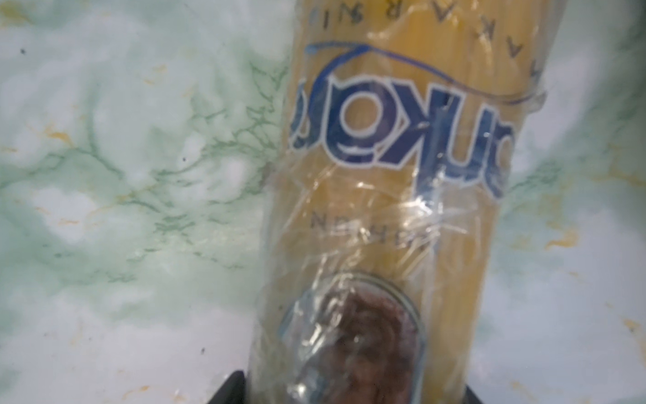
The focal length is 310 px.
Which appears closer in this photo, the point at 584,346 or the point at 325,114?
the point at 325,114

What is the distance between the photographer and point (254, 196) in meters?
0.100

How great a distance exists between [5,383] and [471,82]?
0.550 ft

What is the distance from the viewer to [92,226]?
0.344 ft

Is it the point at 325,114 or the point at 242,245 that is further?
the point at 242,245

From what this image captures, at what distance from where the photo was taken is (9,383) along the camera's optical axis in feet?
0.351

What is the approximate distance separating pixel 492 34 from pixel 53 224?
138mm

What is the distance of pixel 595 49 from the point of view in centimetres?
9.0

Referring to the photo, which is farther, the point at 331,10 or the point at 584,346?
the point at 584,346

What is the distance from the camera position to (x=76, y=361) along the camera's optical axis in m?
0.105

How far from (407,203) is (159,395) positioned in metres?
0.103

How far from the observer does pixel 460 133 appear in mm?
62

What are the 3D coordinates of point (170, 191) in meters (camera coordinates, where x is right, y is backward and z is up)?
(-0.050, -0.102, 0.003)

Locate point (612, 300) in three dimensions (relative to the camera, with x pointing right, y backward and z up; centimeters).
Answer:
(8.7, -8.9, -2.8)

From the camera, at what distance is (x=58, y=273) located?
10.6cm

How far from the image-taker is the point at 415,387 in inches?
2.40

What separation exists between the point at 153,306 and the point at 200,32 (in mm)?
85

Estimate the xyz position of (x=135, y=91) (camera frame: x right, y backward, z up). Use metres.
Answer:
(-0.062, -0.104, 0.034)

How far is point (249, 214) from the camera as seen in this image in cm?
10.0

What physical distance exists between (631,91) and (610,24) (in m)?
0.020

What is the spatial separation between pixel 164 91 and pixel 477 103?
9.4 centimetres
